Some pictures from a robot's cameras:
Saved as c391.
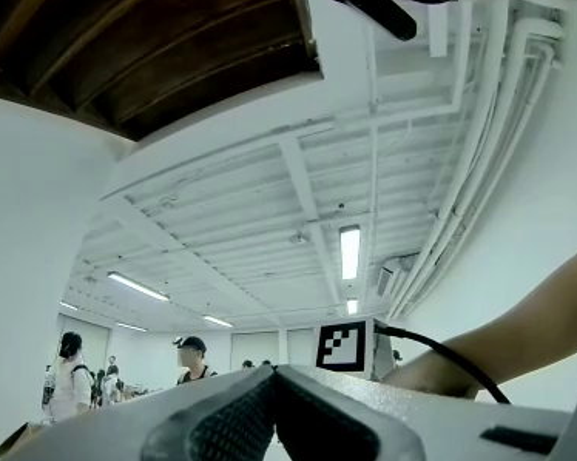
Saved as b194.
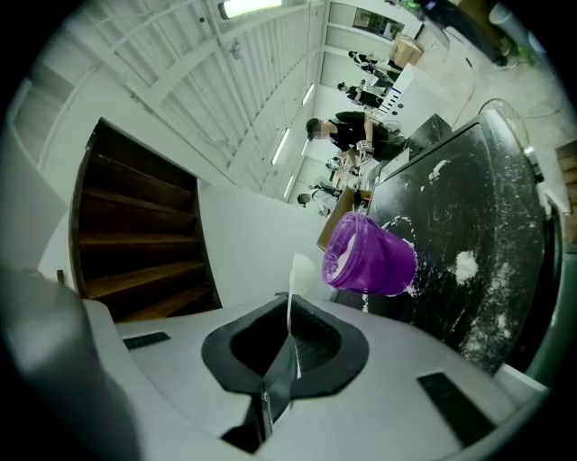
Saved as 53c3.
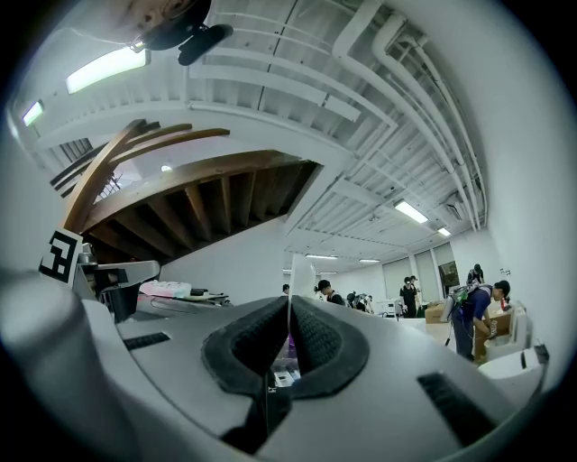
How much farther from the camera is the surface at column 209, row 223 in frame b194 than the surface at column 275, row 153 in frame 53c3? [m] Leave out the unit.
0.3

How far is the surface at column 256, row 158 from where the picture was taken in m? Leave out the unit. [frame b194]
2.9

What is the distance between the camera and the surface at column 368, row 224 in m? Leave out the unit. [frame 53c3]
2.9

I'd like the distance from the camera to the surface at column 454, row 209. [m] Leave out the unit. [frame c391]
1.9

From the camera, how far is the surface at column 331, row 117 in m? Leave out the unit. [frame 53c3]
1.1

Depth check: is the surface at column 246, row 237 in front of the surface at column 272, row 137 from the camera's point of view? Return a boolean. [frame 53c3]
False

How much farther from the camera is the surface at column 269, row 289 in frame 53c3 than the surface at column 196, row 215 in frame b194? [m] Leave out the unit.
0.6

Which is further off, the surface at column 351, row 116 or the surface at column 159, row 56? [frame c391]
surface at column 351, row 116

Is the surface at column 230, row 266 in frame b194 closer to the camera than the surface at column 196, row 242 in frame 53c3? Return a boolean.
True

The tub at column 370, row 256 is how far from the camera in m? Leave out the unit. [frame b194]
0.2

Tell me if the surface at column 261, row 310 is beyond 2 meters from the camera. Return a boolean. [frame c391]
True

